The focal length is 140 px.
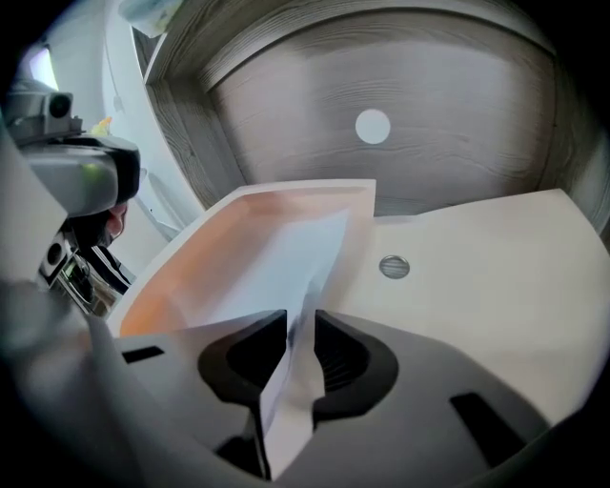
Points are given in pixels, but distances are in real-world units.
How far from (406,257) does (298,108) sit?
0.871 feet

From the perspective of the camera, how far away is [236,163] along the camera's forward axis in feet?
1.064

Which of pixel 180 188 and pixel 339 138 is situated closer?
pixel 339 138

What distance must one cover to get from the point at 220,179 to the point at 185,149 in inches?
4.14

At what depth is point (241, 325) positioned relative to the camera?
75 millimetres

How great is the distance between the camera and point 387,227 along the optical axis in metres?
0.170

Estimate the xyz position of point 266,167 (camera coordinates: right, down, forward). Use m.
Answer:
(-0.086, -0.166, 0.301)

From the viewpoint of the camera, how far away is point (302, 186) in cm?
18.1

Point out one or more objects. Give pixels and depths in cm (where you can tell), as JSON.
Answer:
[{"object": "peach-coloured open folder", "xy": [176, 276]}, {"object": "grey wood-grain back panel", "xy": [429, 104]}, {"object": "small round metal fitting", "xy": [395, 267], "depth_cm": 12.9}]

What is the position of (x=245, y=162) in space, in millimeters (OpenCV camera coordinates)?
(-144, -192, 315)

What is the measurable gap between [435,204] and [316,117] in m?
0.243

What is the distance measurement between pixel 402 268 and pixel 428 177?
0.165 metres

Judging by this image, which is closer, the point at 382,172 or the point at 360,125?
the point at 360,125

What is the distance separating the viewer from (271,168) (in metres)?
0.298

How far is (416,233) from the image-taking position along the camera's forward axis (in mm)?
141

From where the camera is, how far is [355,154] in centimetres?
20.6

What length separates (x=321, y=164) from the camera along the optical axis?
24.5 cm

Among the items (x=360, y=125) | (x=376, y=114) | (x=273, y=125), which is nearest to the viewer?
(x=376, y=114)
